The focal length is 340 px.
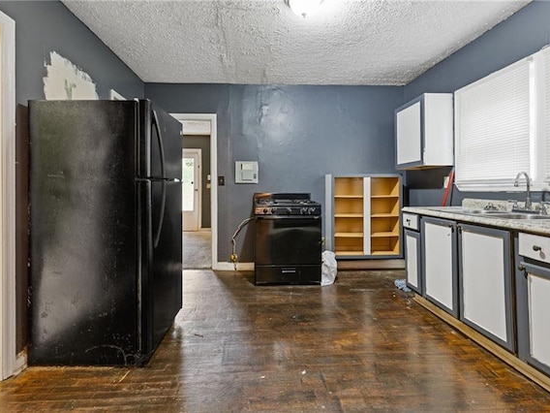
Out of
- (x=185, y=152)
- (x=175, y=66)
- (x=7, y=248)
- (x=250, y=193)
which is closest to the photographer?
(x=7, y=248)

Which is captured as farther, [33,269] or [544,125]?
[544,125]

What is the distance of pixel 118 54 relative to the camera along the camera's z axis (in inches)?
135

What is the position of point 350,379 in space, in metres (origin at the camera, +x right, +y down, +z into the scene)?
(0.41, 0.95, 1.88)

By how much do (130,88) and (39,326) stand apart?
9.36ft

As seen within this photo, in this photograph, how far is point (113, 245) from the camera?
1.95 m

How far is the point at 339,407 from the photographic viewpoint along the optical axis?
1630 millimetres

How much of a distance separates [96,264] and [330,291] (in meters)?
2.37

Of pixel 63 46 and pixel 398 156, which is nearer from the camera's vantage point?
pixel 63 46

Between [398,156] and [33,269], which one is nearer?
[33,269]

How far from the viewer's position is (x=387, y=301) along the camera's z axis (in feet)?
10.5

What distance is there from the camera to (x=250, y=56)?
11.6 ft

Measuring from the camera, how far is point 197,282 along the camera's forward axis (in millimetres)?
3885

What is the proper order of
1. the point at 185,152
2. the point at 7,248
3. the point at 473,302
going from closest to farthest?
the point at 7,248
the point at 473,302
the point at 185,152

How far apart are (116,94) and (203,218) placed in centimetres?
554

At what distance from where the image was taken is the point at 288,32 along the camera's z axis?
299 centimetres

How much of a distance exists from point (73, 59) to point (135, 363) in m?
2.29

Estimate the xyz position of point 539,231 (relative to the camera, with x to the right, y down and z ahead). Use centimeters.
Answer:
(132, 12, 172)

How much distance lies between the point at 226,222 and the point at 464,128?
2916 millimetres

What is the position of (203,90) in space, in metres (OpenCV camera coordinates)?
(-0.94, -1.53, 4.44)

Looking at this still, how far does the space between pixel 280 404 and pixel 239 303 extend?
156 centimetres

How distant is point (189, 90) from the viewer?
14.5 ft

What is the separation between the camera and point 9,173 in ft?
5.91
